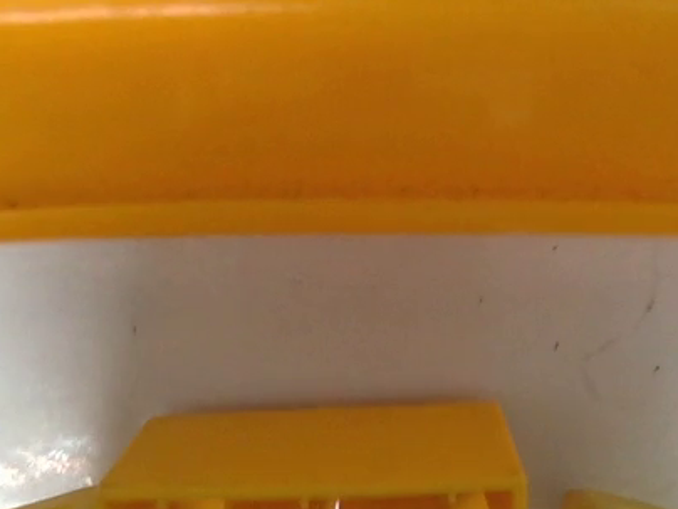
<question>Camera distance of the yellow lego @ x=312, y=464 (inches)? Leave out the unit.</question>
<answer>2.9</answer>
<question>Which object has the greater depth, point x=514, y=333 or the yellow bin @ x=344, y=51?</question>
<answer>point x=514, y=333</answer>
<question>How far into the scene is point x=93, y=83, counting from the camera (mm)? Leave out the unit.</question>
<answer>45</answer>
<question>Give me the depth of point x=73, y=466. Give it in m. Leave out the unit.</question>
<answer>0.099</answer>
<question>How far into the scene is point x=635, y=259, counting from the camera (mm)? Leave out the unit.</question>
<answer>86</answer>
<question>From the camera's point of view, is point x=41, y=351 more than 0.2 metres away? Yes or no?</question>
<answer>no</answer>
